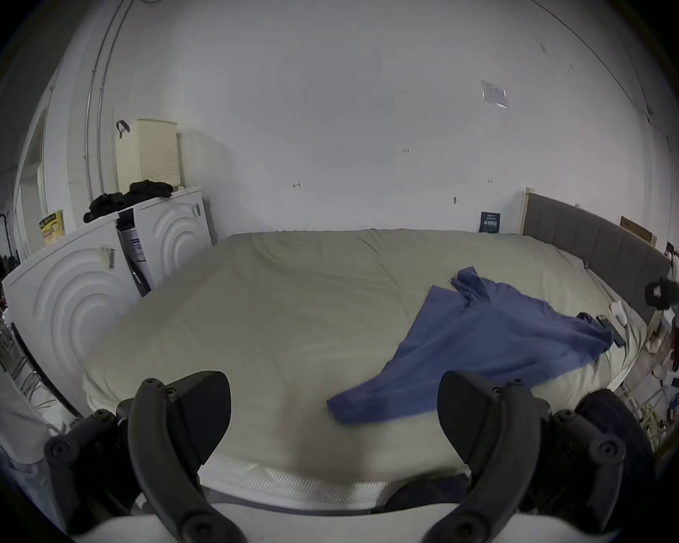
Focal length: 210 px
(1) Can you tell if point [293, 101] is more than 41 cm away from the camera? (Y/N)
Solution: Y
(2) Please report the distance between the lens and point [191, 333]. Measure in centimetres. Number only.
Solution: 43.4
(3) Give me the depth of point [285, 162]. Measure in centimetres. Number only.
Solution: 112.4
